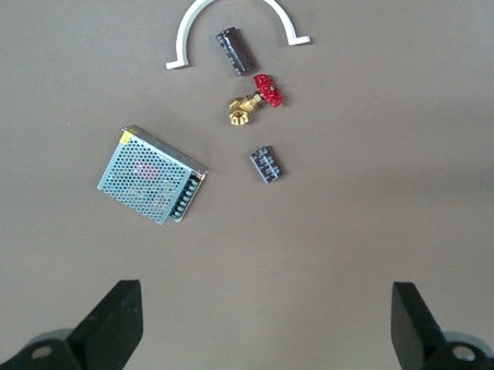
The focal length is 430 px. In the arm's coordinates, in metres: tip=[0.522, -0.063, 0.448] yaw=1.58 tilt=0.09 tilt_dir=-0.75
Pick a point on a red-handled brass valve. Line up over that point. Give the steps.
Red-handled brass valve: at (242, 107)
Going straight down, the gripper lands at: (305, 139)
Error right in the picture ≈ -0.086 m
Error up in the picture ≈ 0.051 m
Picture right, in the arm's axes = (cos(yaw), sin(yaw)) = (cos(1.58), sin(1.58)) = (-0.009, 1.000)
Picture up, in the arm's axes = (-sin(yaw), cos(yaw)) = (-1.000, -0.009)
Move = error right * picture right + error up * picture up = -0.086 * (-0.009, 1.000) + 0.051 * (-1.000, -0.009) = (-0.050, -0.086) m
Target = tip + move = (0.522, -0.063) + (-0.050, -0.086) = (0.472, -0.149) m
Distance to move = sqrt((-0.050)^2 + (-0.086)^2) = 0.099 m
Lined up before moving (within 0.02 m)? 0.099 >= 0.02, so no
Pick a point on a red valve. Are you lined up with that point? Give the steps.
Red valve: at (266, 86)
Going straight down, the gripper lands at: (305, 139)
Error right in the picture ≈ -0.050 m
Error up in the picture ≈ 0.078 m
Picture right, in the arm's axes = (cos(yaw), sin(yaw)) = (cos(1.58), sin(1.58)) = (-0.009, 1.000)
Picture up, in the arm's axes = (-sin(yaw), cos(yaw)) = (-1.000, -0.009)
Move = error right * picture right + error up * picture up = -0.050 * (-0.009, 1.000) + 0.078 * (-1.000, -0.009) = (-0.078, -0.051) m
Target = tip + move = (0.522, -0.063) + (-0.078, -0.051) = (0.444, -0.114) m
Distance to move = sqrt((-0.078)^2 + (-0.051)^2) = 0.093 m
Lined up (within 0.02 m)? 0.093 >= 0.02, so no
